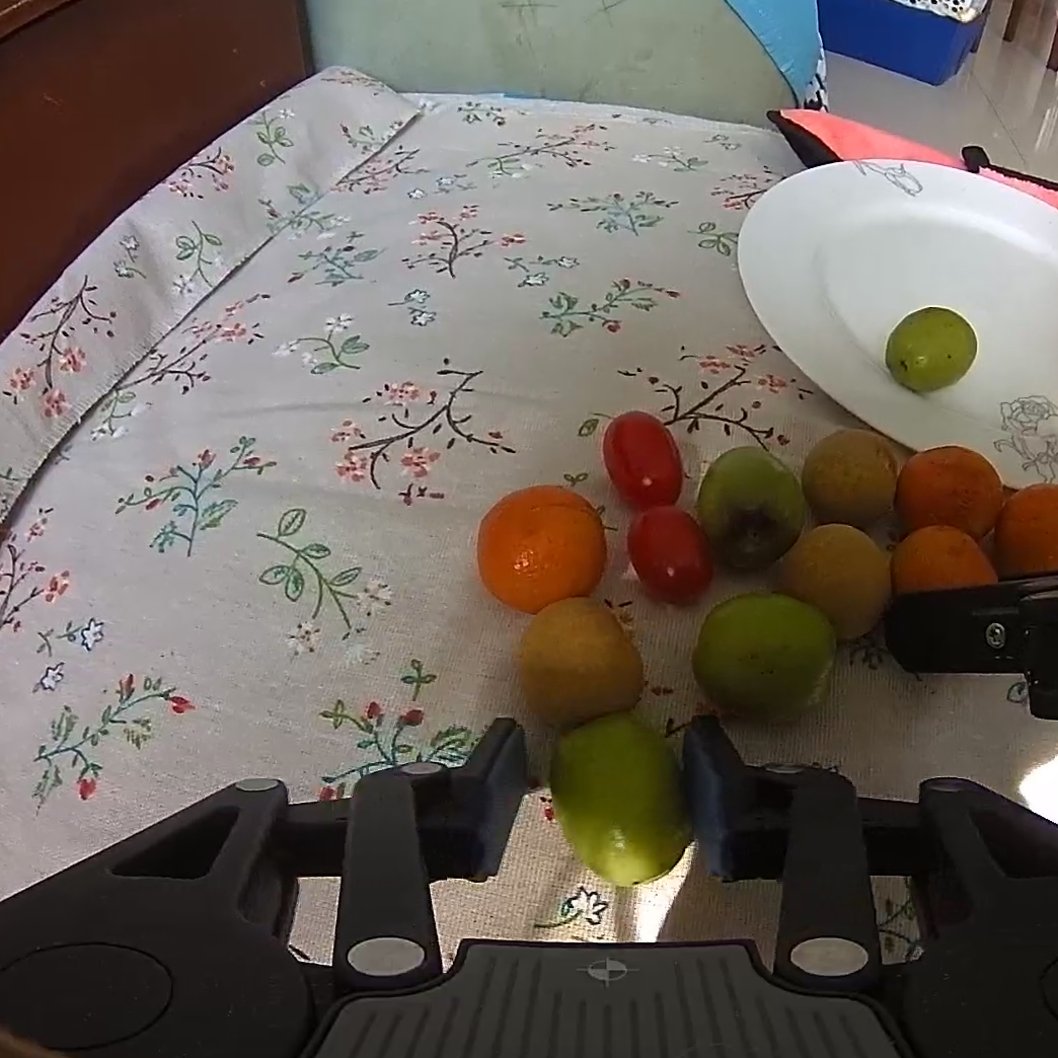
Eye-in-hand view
If the floral cloth at x=178, y=551 is your reference, is the green fruit at x=617, y=789 up or down in this image?
=> down
From the viewpoint of the camera, is the floral cloth at x=178, y=551 to the right or left of the green fruit at x=617, y=789?
=> left
Given the floral cloth at x=178, y=551, is the tan fruit at x=578, y=657 left or right of it in the image?
=> right
